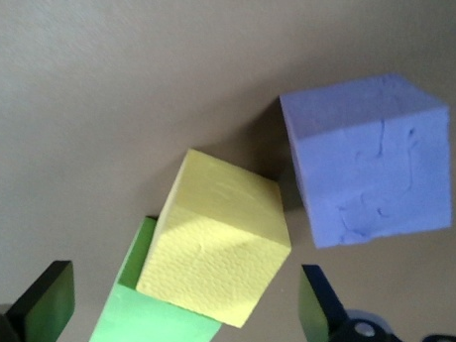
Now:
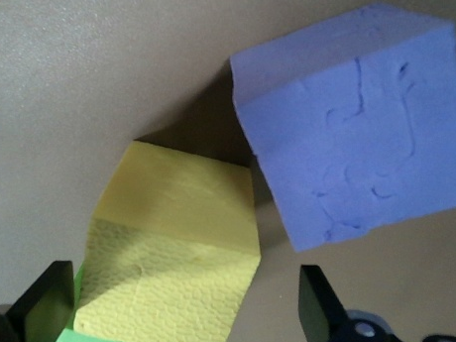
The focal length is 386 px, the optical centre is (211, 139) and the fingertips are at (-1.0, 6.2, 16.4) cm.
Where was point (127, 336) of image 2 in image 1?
[176, 299]
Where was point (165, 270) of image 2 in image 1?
[219, 250]
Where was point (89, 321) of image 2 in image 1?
[150, 283]
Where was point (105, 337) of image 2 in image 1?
[159, 297]
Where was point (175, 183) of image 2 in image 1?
[227, 187]
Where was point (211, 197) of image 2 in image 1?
[253, 201]
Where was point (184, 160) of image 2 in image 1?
[231, 169]
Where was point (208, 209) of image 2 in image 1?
[253, 209]
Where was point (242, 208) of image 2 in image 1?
[275, 212]
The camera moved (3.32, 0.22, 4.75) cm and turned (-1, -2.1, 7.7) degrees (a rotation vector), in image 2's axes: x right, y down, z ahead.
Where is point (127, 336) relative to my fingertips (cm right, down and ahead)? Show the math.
Match in image 1: (176, 299)
Lens distortion: small
Without the rotation = (176, 299) rotated by (1, 2.1, -7.7) degrees = (211, 293)
Shift in x = 211 - 127 = 84 px
Pixels from centre = 211 - 211 = 0 px
Depth = (focal length · move right - pixels from centre · move ahead) / shift = (386 · 3.32 - 0 · 4.75) / 84 = (1281.52 - 0) / 84 = 1281.52 / 84 = 15.3 cm
Right of the camera = (x - centre x) · depth / focal length = (127 - 211) · 15.3 / 386 = -3.3 cm
Down from the camera = (y - centre y) · depth / focal length = (336 - 139) · 15.3 / 386 = 7.8 cm
Offset = (right, down, depth) - fingertips = (-3.3, 7.8, 15.3) - (-1.0, 6.2, 16.4) = (-2.3, 1.6, -1.1) cm
Would the fingertips close on that exact spot? maybe
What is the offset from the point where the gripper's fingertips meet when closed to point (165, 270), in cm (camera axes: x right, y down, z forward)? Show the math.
Match in image 1: (219, 250)
Lens distortion: small
Without the rotation = (219, 250) rotated by (1, 2.1, -7.7) degrees = (247, 240)
Shift in x = 247 - 165 = 82 px
Pixels from centre = 247 - 211 = 36 px
Depth = (focal length · move right - pixels from centre · move ahead) / shift = (386 · 3.32 - 36 · 4.75) / 82 = (1281.52 - 171) / 82 = 1110.52 / 82 = 13.5 cm
Right of the camera = (x - centre x) · depth / focal length = (165 - 211) · 13.5 / 386 = -1.6 cm
Down from the camera = (y - centre y) · depth / focal length = (270 - 139) · 13.5 / 386 = 4.6 cm
Offset = (right, down, depth) - fingertips = (-1.6, 4.6, 13.5) - (-1.0, 6.2, 16.4) = (-0.6, -1.6, -2.9) cm
Would the fingertips close on that exact spot? no
